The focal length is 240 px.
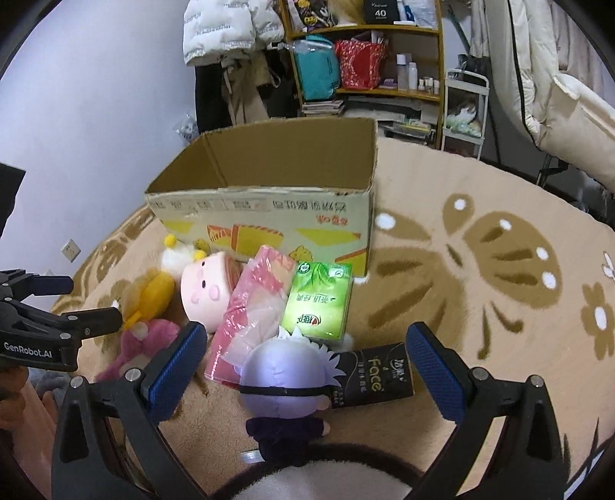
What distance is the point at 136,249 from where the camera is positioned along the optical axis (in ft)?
1.101

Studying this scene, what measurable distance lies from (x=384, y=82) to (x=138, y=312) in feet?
4.086

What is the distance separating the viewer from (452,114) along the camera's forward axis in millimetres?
755

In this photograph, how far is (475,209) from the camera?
27.1 centimetres

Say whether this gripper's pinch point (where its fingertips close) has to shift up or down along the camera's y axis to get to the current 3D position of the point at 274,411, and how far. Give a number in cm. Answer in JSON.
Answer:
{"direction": "down", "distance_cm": 7.3}

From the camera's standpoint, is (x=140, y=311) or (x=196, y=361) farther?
(x=140, y=311)

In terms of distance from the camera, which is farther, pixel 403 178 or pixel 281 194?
pixel 403 178

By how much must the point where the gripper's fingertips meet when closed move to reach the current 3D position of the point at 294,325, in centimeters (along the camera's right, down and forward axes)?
(-1.1, 2.2, 6.2)

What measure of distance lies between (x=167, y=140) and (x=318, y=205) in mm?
1287

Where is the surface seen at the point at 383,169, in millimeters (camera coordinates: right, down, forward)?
(129, -143, 366)

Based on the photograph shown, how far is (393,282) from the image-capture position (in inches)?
9.06

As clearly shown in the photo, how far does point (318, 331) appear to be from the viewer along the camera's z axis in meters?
0.184

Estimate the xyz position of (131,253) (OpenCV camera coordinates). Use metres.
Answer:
(-0.306, -0.003, 0.332)

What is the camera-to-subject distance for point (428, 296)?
0.212 meters

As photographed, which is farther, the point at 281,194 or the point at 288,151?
the point at 288,151

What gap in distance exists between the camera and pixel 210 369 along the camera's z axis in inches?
6.68

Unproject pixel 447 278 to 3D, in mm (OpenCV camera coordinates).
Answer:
(148, 25, 219)

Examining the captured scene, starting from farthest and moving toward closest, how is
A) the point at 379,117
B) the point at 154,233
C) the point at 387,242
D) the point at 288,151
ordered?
the point at 379,117, the point at 154,233, the point at 288,151, the point at 387,242

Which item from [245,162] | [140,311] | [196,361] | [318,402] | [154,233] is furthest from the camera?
[154,233]

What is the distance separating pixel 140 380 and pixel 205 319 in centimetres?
14.9

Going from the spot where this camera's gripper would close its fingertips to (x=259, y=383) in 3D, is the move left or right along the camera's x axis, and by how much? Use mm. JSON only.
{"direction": "left", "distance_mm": 34}

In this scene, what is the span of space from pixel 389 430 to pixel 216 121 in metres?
1.269

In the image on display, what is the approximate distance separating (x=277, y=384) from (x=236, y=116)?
49.00 inches

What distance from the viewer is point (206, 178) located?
1.053 feet

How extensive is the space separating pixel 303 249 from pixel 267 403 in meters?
0.138

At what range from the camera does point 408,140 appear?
974 mm

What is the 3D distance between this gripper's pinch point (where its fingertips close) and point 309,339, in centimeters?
6.7
